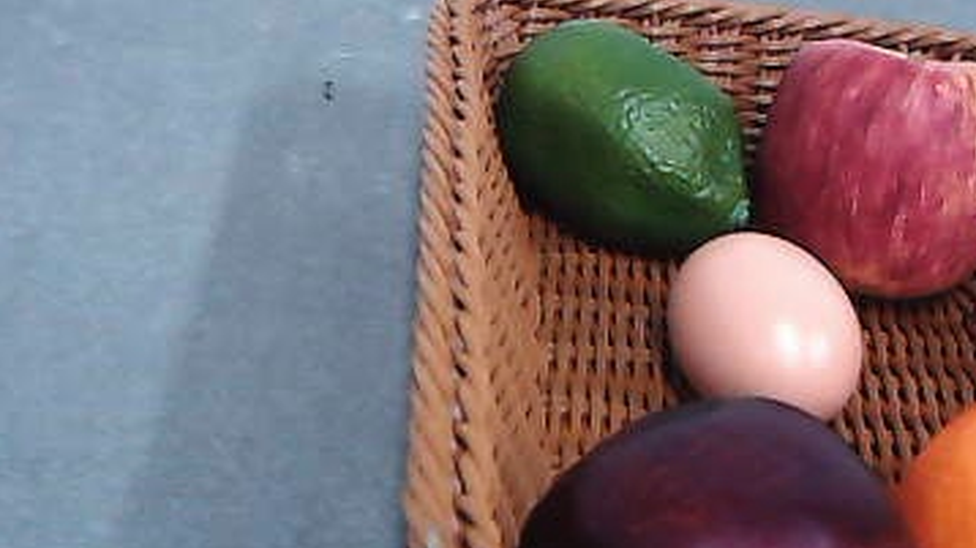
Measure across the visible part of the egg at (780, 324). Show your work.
Actual size ≈ 4.7 cm
Edge pixels: (669, 301), (863, 342)
Apparent size = sqrt((863 - 669)^2 + (342 - 301)^2) = 198 px
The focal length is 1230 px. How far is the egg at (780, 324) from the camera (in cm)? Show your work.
Distance = focal length * actual size / apparent size = 1230 * 4.7 / 198 = 29.2 cm
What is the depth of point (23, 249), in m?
0.358
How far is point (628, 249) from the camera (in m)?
0.371
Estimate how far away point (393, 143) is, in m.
0.438
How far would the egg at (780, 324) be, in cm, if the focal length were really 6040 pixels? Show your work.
Distance = focal length * actual size / apparent size = 6040 * 4.7 / 198 = 143.4 cm
